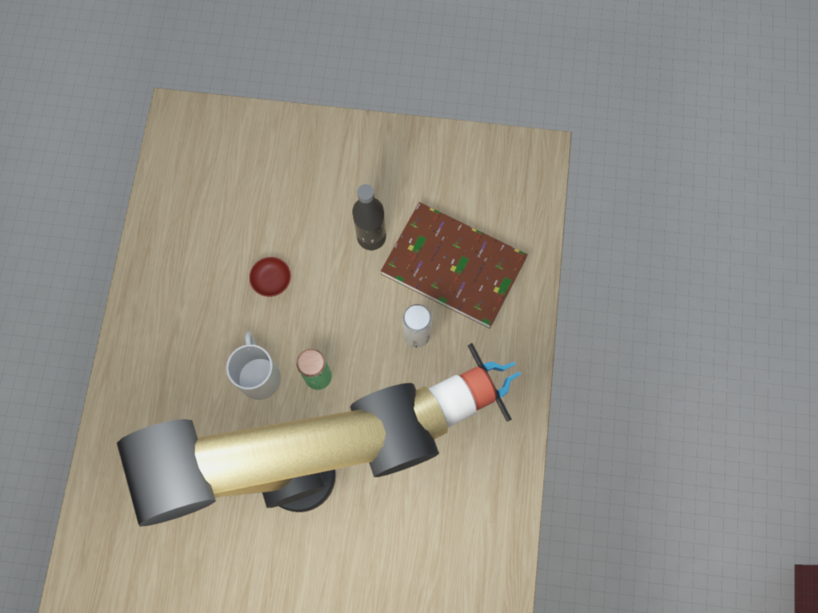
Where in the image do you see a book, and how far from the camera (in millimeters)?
[454,264], 1777 millimeters

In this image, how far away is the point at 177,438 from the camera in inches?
45.46

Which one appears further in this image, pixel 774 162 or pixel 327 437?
pixel 774 162

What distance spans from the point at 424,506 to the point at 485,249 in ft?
1.694

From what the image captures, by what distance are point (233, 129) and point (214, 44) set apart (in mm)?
978

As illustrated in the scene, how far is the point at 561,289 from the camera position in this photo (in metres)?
2.514

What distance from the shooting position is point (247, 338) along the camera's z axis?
1661mm

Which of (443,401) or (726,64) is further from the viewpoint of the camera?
(726,64)

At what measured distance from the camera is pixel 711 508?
2349mm

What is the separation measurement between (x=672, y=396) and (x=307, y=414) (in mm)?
1155

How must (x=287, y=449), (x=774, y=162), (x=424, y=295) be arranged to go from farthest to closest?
(x=774, y=162) → (x=424, y=295) → (x=287, y=449)

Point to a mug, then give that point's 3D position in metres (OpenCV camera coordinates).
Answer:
(253, 370), at (-0.302, 0.125, 1.739)

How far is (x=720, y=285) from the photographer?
251.4 cm

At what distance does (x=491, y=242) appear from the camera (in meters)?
1.789

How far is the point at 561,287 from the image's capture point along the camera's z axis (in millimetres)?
2515

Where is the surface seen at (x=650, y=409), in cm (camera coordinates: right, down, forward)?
(65.5, 27.8, 242.1)

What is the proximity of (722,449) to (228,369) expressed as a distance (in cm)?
142.0

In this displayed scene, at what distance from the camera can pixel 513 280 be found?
5.797ft

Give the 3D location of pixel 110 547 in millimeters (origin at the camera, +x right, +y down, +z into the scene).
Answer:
(-553, 446, 1655)
